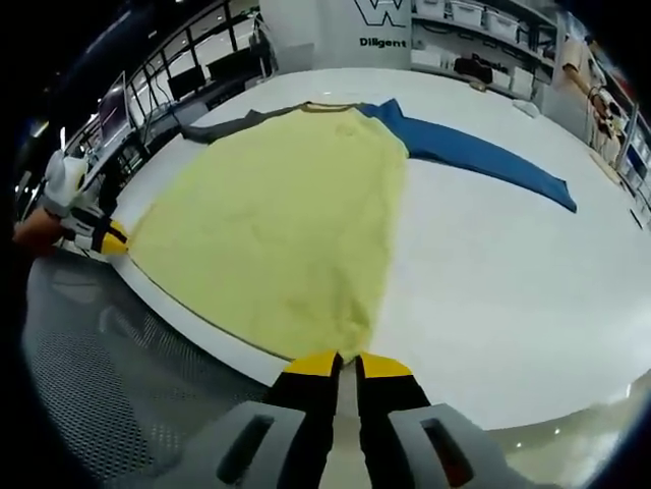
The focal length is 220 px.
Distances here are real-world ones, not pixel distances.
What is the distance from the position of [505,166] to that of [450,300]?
0.240m

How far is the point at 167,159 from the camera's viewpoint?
1.209ft

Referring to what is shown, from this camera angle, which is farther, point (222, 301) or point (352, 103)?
point (352, 103)

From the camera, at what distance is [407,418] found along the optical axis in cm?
5.0

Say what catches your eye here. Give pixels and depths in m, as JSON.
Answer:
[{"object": "white bench", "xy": [508, 307], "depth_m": 0.124}]

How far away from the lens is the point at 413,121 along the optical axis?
0.941 feet

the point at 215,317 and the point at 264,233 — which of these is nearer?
the point at 215,317

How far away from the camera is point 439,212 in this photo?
18.0 centimetres

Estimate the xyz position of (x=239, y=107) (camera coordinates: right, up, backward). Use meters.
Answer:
(-0.305, 0.459, -0.495)

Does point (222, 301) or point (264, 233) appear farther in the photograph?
point (264, 233)

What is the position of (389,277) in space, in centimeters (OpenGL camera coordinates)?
(3.6, -1.5, -15.0)

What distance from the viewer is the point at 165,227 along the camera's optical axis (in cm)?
21.3

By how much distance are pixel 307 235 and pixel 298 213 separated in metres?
0.029

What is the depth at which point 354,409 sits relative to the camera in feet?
0.342

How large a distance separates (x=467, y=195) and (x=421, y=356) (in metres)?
0.169

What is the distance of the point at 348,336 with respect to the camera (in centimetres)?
12.9

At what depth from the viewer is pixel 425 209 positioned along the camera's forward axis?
0.183m

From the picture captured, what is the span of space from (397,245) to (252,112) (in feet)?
1.471
